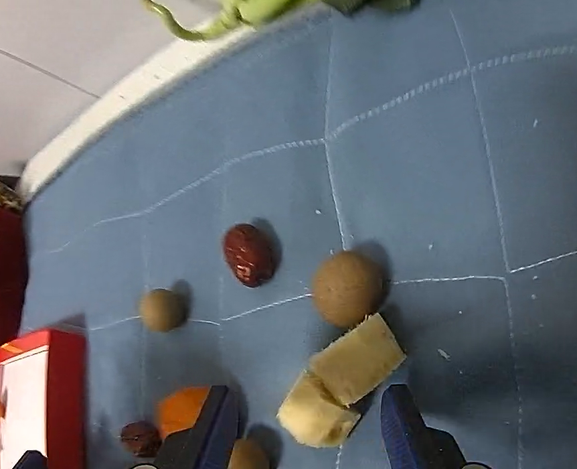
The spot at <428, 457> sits 3.0 in from the camera.
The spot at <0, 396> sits 14.7 in from the camera.
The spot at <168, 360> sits 7.9 in from the camera.
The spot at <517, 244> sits 4.5 in from the camera.
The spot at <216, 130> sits 8.9 in from the camera.
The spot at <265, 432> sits 6.1 in from the camera.
